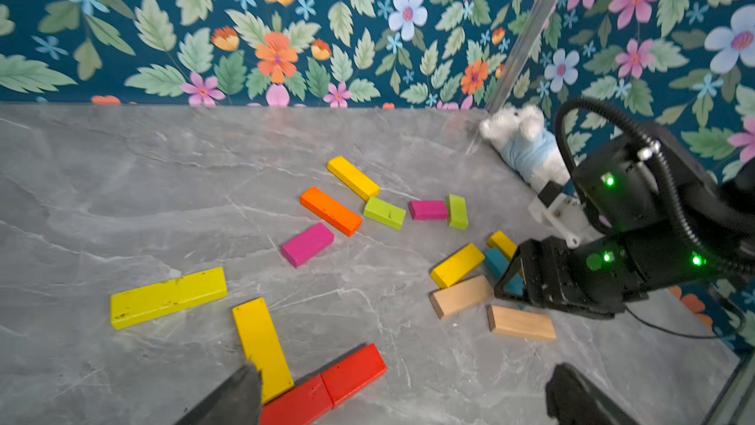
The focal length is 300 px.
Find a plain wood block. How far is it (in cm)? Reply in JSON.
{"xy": [525, 325], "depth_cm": 39.1}
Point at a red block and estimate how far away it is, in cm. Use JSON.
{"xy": [362, 367], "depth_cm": 29.4}
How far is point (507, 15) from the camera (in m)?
0.68
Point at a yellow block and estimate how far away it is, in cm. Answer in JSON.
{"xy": [140, 304], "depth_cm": 27.5}
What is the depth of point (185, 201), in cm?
37.4
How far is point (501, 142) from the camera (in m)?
0.63
